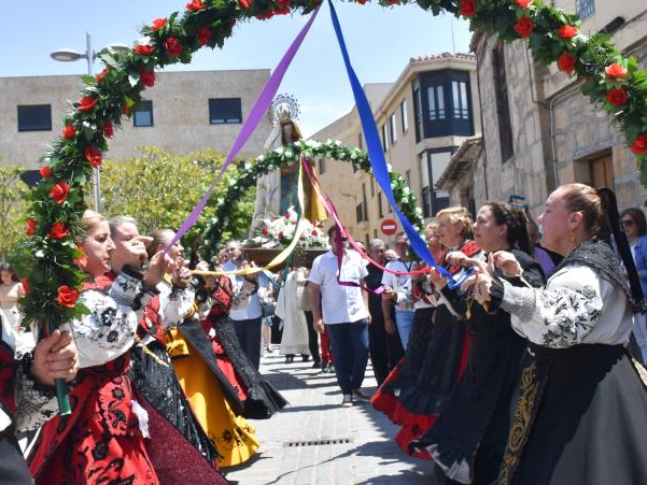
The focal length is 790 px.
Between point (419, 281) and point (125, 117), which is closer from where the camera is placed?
point (125, 117)

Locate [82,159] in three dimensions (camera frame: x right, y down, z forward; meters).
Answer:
(-1.05, -0.36, 3.40)

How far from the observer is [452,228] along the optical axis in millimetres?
6158

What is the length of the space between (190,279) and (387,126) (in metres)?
33.3

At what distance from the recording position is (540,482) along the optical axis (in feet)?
10.2

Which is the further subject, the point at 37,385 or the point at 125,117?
the point at 125,117

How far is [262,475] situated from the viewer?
6.22 metres

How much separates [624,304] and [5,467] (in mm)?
2444

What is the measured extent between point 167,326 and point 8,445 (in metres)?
3.43

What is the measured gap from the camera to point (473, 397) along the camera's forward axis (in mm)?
5234

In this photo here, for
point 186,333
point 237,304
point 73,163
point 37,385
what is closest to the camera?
point 37,385

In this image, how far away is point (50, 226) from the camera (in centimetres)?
309

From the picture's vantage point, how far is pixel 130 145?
37805 millimetres

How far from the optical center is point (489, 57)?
568 inches

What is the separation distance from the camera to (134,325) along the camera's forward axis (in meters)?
3.63

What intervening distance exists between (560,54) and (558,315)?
1450mm

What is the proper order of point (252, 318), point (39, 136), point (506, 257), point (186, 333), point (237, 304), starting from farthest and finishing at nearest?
point (39, 136), point (252, 318), point (237, 304), point (186, 333), point (506, 257)

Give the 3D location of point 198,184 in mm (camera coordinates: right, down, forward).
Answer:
(-4717, -2191, 29607)

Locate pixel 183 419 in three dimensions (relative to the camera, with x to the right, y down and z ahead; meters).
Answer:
(-0.91, 1.16, 5.09)

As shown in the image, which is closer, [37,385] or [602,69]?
[37,385]

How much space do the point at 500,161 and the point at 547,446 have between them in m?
11.7

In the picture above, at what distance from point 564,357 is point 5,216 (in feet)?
94.9

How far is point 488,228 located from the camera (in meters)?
5.07
